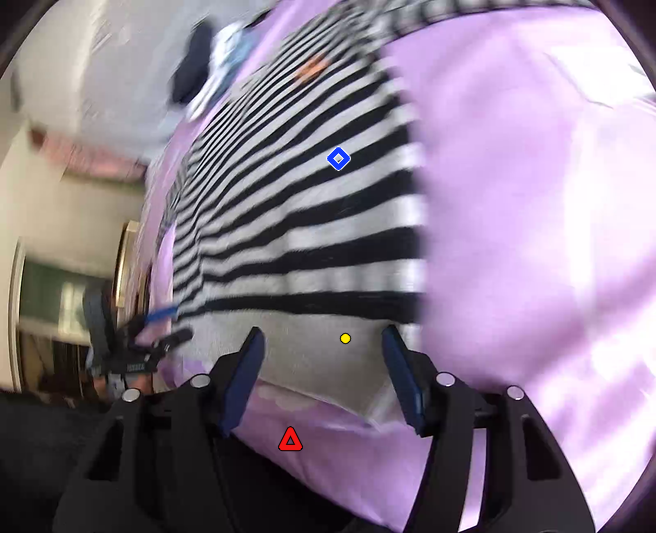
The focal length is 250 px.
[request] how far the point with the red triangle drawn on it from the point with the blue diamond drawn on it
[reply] 8.1 inches
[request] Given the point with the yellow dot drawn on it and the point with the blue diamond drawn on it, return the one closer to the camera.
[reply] the point with the yellow dot drawn on it
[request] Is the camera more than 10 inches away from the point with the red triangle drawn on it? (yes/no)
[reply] no
